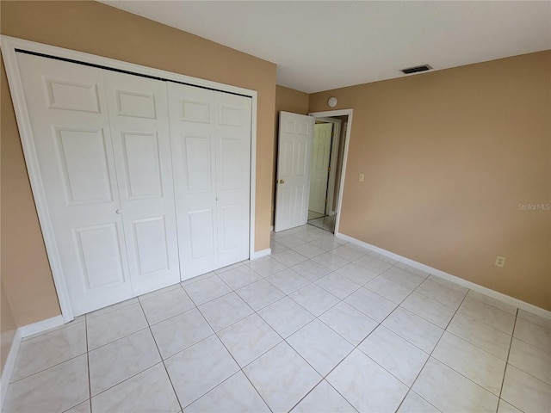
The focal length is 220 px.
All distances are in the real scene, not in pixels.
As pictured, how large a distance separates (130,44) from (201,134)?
814 mm

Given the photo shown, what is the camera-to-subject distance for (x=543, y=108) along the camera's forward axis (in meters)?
1.95

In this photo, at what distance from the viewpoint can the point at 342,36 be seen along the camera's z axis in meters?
1.90

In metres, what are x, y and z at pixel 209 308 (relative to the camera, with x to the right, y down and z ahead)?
(-0.60, 0.94, 2.03)

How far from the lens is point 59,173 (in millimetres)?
1598

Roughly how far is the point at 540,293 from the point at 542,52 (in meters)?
2.18

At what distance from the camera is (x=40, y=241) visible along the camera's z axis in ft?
5.27

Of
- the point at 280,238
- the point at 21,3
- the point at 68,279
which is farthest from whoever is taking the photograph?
the point at 280,238

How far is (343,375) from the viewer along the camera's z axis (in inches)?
57.8

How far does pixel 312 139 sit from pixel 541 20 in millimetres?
2702

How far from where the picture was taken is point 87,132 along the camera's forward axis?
1641mm

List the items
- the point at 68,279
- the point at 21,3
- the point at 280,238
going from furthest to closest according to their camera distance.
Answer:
the point at 280,238 > the point at 68,279 > the point at 21,3

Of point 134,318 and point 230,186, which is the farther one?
point 230,186

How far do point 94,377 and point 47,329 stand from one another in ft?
2.38

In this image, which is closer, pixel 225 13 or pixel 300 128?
pixel 225 13

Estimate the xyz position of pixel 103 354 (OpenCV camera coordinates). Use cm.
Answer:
(-120, 104, 155)

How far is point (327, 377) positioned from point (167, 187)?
1.97m

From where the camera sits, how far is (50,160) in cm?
155

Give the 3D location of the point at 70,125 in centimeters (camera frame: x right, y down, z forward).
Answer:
(-146, -58, 158)

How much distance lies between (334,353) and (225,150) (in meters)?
2.07

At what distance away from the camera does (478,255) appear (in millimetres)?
2430

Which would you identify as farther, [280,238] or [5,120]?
[280,238]

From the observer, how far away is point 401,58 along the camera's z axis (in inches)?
88.4
